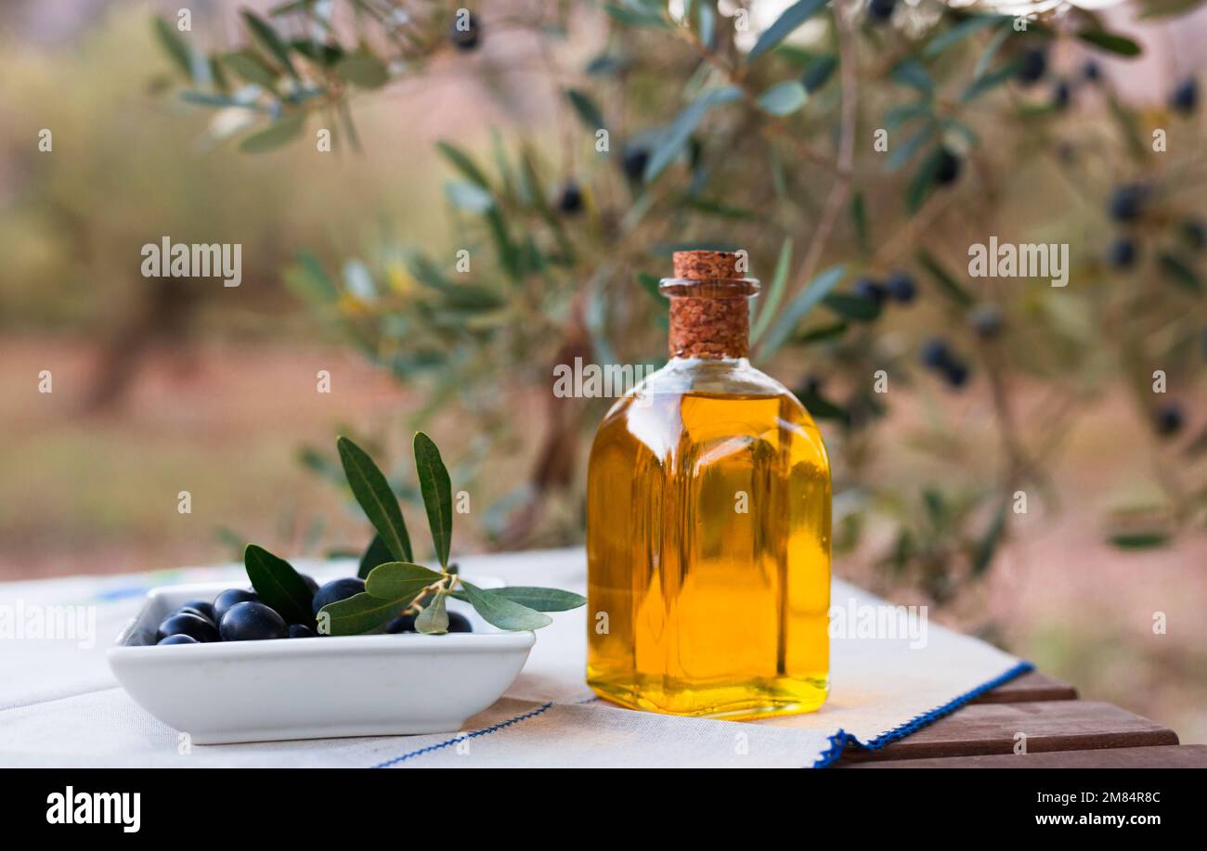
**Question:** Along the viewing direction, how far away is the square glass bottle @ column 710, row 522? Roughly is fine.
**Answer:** 62 cm.

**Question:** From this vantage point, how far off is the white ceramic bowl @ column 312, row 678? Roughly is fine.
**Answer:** 59 cm.

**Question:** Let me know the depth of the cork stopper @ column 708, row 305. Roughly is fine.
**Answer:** 65 cm.

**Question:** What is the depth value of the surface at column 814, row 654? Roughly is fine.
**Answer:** 65 cm.

